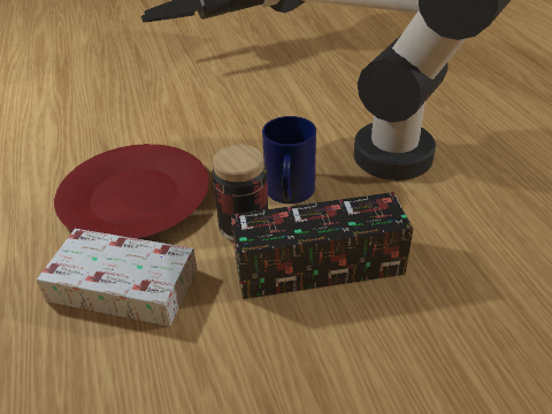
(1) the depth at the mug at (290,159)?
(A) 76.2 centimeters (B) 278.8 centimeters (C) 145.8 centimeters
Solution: (A) 76.2 centimeters
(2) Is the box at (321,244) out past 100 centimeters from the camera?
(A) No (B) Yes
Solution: (A) No
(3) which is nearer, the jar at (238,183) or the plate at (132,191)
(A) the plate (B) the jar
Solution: (B) the jar
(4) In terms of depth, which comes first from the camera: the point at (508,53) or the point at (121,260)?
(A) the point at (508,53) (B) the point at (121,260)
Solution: (B) the point at (121,260)
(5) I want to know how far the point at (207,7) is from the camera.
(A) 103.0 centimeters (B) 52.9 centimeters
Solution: (A) 103.0 centimeters
